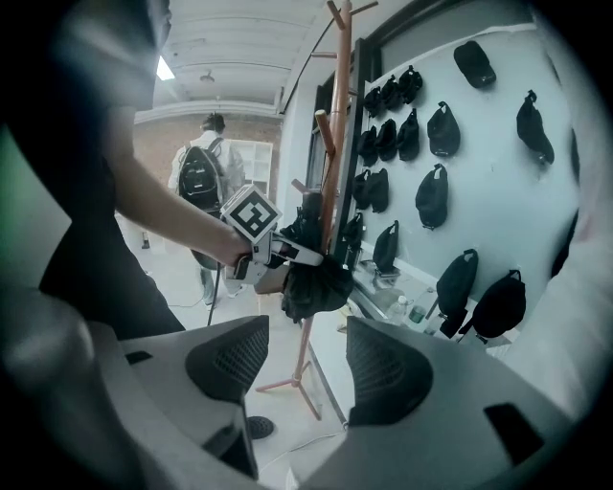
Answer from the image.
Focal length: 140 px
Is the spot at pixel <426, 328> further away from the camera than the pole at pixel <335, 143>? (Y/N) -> Y
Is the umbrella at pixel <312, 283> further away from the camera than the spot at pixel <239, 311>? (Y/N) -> N
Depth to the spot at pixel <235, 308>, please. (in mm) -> 1245
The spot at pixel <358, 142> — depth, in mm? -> 825
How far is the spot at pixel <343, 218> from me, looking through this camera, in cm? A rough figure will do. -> 106
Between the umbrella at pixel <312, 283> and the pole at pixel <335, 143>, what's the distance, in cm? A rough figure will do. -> 29
